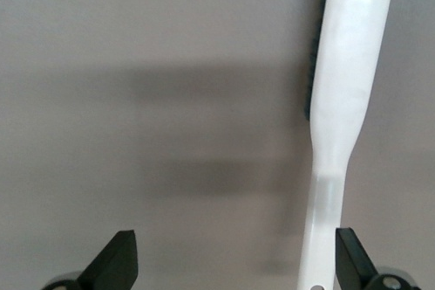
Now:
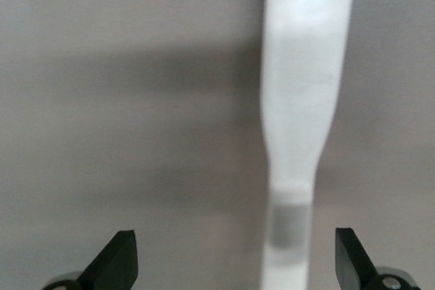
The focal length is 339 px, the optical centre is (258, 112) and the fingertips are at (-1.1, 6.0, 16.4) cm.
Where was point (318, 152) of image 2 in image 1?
[351, 149]
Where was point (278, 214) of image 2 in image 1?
[318, 197]
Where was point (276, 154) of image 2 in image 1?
[320, 147]
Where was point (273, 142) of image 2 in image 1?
[316, 140]
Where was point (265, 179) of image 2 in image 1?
[309, 168]
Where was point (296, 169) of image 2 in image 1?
[335, 160]
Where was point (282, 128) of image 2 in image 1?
[325, 128]
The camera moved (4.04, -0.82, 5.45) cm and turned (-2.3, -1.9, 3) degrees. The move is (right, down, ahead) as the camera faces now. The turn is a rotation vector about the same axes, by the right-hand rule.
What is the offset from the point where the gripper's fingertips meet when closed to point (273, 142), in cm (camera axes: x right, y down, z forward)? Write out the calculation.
Match in image 1: (316, 140)
Lens distortion: small
Without the rotation = (316, 140) rotated by (2.3, 1.9, -3) degrees = (329, 123)
Disparity in x = 329 − 273 = 56 px
Pixels from centre = 329 − 258 = 71 px
Depth = (focal length × move right − pixels from centre × move ahead) ÷ disparity = (339 × 4.04 − 71 × 5.45) ÷ 56 = (1369.56 − 386.95) ÷ 56 = 982.61 ÷ 56 = 17.5 cm
Right of the camera = (x − centre x) × depth ÷ focal length = (273 − 258) × 17.5 ÷ 339 = 0.8 cm
Down from the camera = (y − centre y) × depth ÷ focal length = (142 − 112) × 17.5 ÷ 339 = 1.5 cm
From the fingertips = (right, down, depth) − fingertips = (0.8, 1.5, 17.5) − (-1.1, 6.0, 16.4) = (1.9, -4.5, 1.1) cm
Between the fingers? no
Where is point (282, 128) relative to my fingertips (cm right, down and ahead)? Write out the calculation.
Match in image 1: (325, 128)
Lens distortion: small
Without the rotation = (325, 128) rotated by (2.3, 1.9, -3) degrees = (337, 111)
Disparity in x = 337 − 282 = 55 px
Pixels from centre = 337 − 258 = 79 px
Depth = (focal length × move right − pixels from centre × move ahead) ÷ disparity = (339 × 4.04 − 79 × 5.45) ÷ 55 = (1369.56 − 430.55) ÷ 55 = 939.01 ÷ 55 = 17.1 cm
Right of the camera = (x − centre x) × depth ÷ focal length = (282 − 258) × 17.1 ÷ 339 = 1.2 cm
Down from the camera = (y − centre y) × depth ÷ focal length = (128 − 112) × 17.1 ÷ 339 = 0.8 cm
From the fingertips = (right, down, depth) − fingertips = (1.2, 0.8, 17.1) − (-1.1, 6.0, 16.4) = (2.3, -5.2, 0.7) cm
Between the fingers? no
